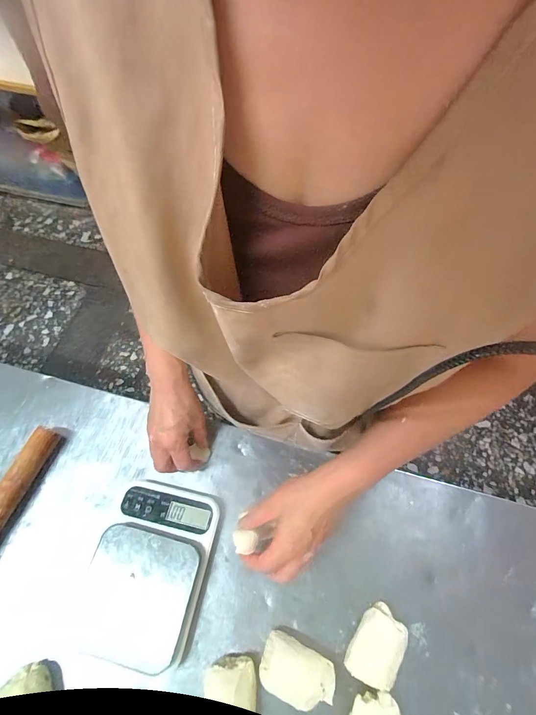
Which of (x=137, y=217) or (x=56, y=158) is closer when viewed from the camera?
(x=137, y=217)

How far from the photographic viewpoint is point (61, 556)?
44.0 centimetres

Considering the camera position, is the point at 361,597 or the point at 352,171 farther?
the point at 361,597

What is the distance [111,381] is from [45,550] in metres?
1.063

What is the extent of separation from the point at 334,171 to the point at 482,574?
0.502 meters

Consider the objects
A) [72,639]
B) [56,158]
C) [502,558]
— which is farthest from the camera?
[56,158]

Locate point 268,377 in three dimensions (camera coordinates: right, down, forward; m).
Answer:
(0.000, 0.014, 0.249)

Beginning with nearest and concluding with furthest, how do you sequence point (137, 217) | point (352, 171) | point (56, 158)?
point (352, 171), point (137, 217), point (56, 158)

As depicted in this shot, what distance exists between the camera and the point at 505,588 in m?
0.424

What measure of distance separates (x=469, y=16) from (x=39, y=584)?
1.983ft

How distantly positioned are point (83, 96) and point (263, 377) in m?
0.185

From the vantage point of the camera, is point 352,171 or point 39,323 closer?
point 352,171

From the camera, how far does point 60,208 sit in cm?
192.9

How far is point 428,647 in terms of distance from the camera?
0.393 m

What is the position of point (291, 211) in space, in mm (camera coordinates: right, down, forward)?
(12, -76, 180)

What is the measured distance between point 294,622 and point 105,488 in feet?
0.955

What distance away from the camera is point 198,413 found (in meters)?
0.437

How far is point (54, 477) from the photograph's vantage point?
48.0 cm

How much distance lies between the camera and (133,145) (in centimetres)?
16.8

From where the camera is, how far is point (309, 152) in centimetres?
16.1

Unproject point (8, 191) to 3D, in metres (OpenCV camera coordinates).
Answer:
(-1.477, -0.943, 1.972)

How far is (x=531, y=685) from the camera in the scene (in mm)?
380

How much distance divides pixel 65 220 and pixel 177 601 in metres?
2.061
